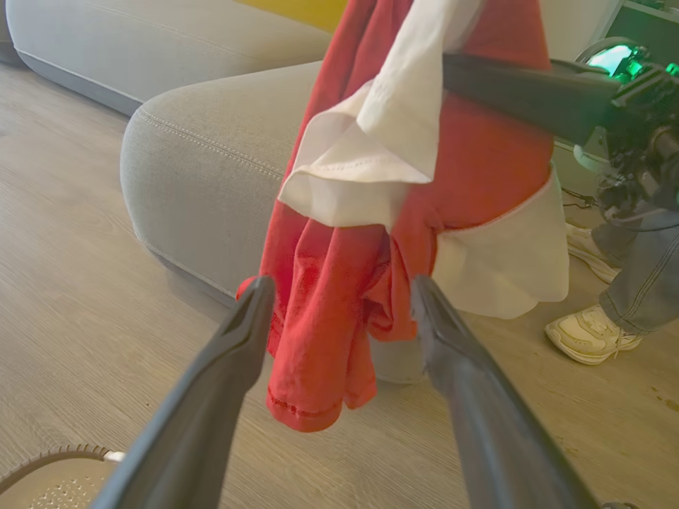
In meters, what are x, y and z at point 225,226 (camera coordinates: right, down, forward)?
(-0.157, -0.039, 0.478)

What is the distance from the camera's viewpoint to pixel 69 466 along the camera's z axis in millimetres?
331

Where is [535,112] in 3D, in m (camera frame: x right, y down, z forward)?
(0.083, -0.061, 0.141)

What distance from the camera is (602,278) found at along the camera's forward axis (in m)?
0.99

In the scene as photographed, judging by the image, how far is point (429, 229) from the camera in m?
0.18

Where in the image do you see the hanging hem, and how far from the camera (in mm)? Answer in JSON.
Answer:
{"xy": [320, 353], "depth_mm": 207}

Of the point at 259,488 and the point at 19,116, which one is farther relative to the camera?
the point at 19,116

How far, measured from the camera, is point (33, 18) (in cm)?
107.5

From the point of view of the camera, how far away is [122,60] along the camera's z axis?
97.6 centimetres

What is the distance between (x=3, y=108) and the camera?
1.08 metres

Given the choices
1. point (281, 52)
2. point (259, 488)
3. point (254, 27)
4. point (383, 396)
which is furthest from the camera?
point (254, 27)

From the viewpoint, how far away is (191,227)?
509 millimetres

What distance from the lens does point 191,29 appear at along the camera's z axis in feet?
2.98

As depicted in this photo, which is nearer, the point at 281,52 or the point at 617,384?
the point at 617,384

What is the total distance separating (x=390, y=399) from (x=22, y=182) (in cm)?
98.3

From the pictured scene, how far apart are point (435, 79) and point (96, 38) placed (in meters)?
1.28

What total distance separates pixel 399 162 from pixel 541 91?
0.07 m

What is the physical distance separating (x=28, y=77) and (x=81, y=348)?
1.33 metres
